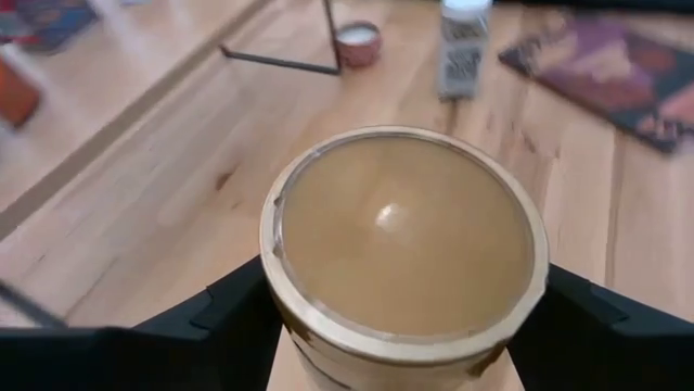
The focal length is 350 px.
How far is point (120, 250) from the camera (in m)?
0.34
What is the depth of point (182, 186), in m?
0.38
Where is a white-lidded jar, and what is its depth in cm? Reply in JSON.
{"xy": [461, 63], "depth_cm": 36.7}
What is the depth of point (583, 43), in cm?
43.6
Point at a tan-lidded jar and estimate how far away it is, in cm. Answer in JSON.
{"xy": [403, 239], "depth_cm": 7.7}
